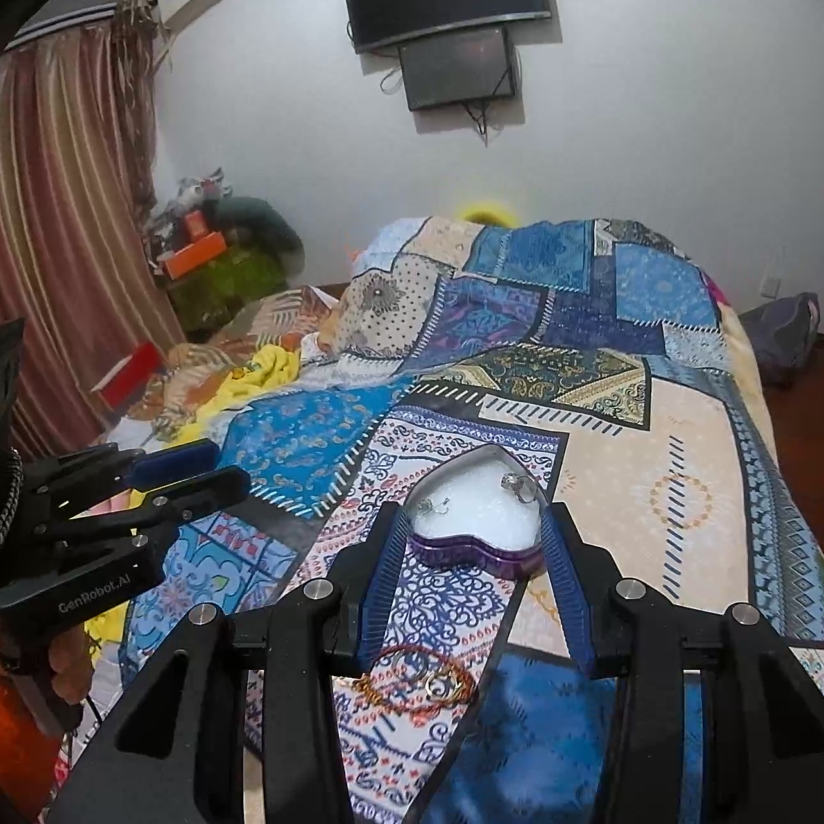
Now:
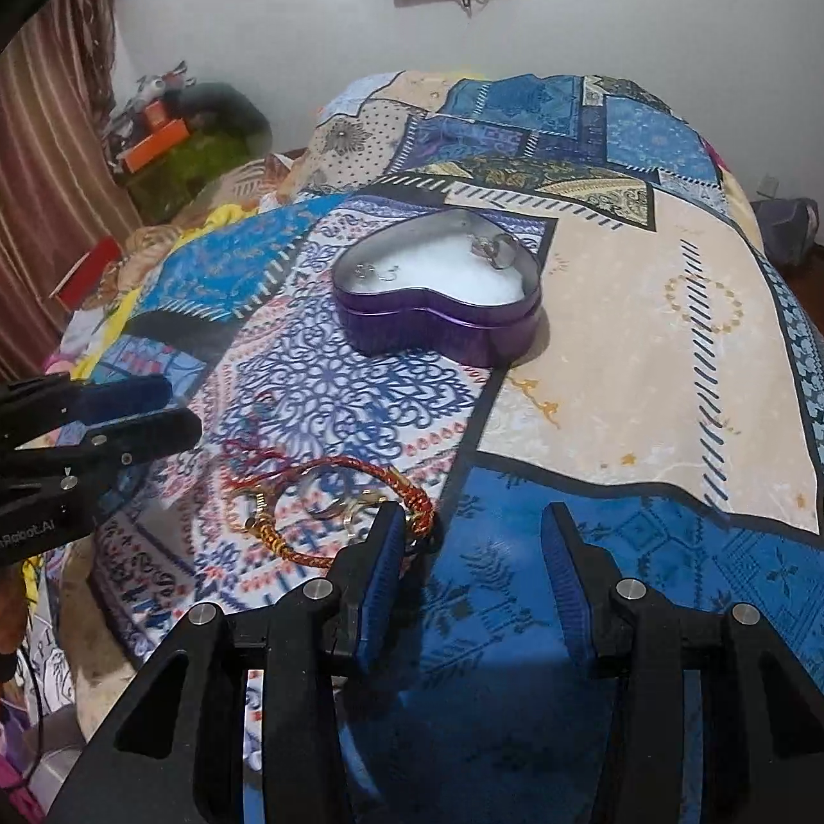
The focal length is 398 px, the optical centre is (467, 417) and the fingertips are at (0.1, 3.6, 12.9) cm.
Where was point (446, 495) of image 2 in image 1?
[486, 671]
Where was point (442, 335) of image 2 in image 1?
[483, 560]
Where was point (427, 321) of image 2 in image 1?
[472, 551]
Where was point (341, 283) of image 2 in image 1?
[410, 520]
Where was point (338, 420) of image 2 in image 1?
[413, 616]
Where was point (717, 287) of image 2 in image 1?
[694, 484]
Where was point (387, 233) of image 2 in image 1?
[439, 472]
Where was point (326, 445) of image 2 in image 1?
[406, 633]
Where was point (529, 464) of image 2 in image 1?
[539, 650]
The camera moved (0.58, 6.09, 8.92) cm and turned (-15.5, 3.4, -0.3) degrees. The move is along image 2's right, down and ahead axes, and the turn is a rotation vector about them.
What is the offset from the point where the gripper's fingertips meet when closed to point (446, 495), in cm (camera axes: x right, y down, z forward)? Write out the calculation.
Same point in image 1: (486, 671)
Lens distortion: too large to triangulate
Depth by eye ≈ 13.6 cm
Right of the camera = (x - centre x) · depth / focal length = (446 - 467) · 13.6 / 398 = -0.7 cm
Down from the camera = (y - centre y) · depth / focal length = (495 - 417) · 13.6 / 398 = 2.7 cm
Offset = (right, down, depth) - fingertips = (-0.7, 2.7, 13.6) - (0.1, 3.6, 12.9) = (-0.8, -0.9, 0.7) cm
Between the fingers? maybe
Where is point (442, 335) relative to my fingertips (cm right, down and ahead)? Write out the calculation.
Same point in image 1: (483, 560)
Lens distortion: too large to triangulate
Depth by eye ≈ 17.5 cm
Right of the camera = (x - centre x) · depth / focal length = (442 - 467) · 17.5 / 398 = -1.1 cm
Down from the camera = (y - centre y) · depth / focal length = (335 - 417) · 17.5 / 398 = -3.6 cm
Offset = (right, down, depth) - fingertips = (-1.1, -3.6, 17.5) - (0.1, 3.6, 12.9) = (-1.2, -7.2, 4.6) cm
Between the fingers? no
